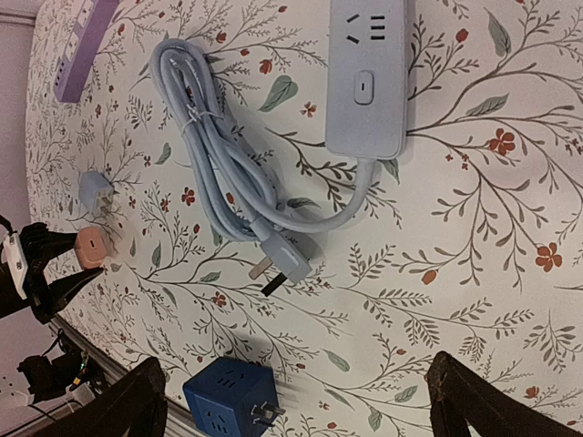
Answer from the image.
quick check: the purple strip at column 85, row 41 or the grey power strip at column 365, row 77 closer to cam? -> The grey power strip.
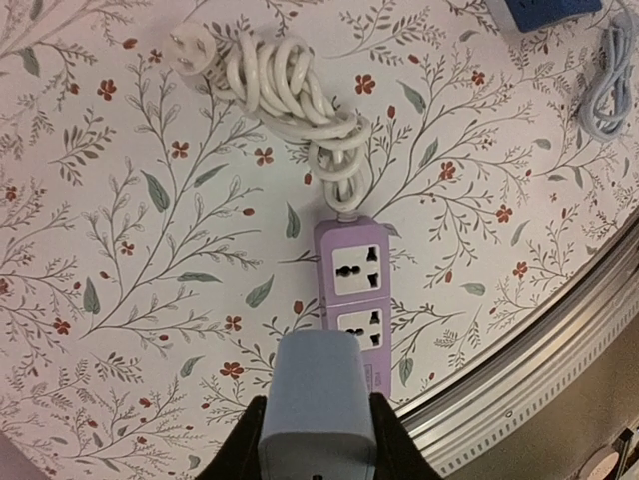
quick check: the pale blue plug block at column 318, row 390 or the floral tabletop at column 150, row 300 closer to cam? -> The pale blue plug block.
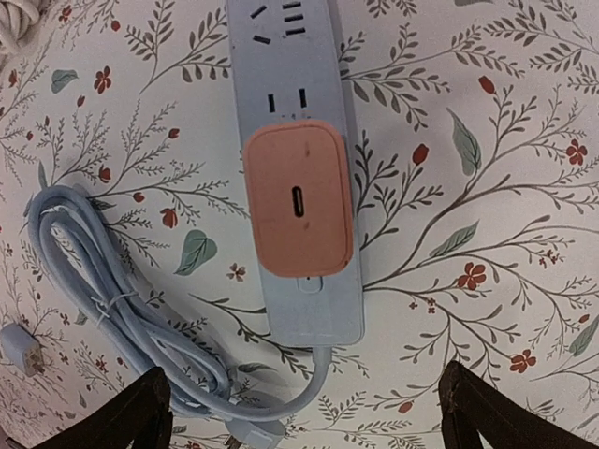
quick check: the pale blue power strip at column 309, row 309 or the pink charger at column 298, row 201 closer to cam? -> The pink charger.
